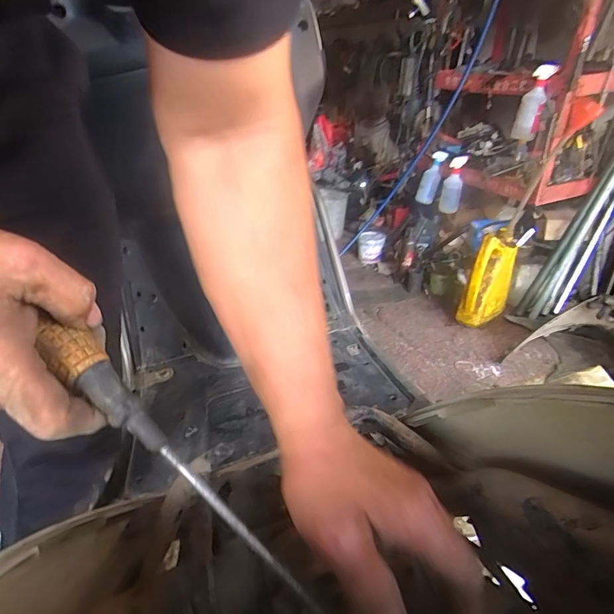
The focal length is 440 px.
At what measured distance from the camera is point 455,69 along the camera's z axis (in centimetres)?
173.6

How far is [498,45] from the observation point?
1.73 metres

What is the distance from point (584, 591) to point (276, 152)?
0.31 m

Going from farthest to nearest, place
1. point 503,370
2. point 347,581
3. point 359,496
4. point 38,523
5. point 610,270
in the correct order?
point 610,270 > point 503,370 > point 38,523 > point 359,496 > point 347,581

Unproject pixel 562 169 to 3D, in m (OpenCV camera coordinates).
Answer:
(0.836, -0.450, 1.443)

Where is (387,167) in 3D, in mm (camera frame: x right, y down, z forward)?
(426, -738, 2332)

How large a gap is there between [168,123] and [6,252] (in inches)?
4.93

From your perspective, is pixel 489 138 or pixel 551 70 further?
pixel 489 138

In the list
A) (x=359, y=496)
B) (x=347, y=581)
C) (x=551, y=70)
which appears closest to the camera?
(x=347, y=581)

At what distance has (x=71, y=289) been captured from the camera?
0.23 metres

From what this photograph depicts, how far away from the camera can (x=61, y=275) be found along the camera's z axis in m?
0.22

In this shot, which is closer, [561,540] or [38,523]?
[561,540]

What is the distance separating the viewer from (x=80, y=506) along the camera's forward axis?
1.565 feet

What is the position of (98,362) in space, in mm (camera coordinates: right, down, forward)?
(-114, 30, 241)

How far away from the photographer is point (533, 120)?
1.44 meters

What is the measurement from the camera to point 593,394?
0.821ft

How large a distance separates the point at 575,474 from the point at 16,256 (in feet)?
1.30

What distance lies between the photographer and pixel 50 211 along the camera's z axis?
14.93 inches

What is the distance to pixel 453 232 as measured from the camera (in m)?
1.82

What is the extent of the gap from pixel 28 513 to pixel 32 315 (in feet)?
1.09

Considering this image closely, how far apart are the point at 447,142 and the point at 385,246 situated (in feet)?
1.56

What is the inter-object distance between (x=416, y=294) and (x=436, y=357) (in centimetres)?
40.1

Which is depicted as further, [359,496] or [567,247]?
[567,247]
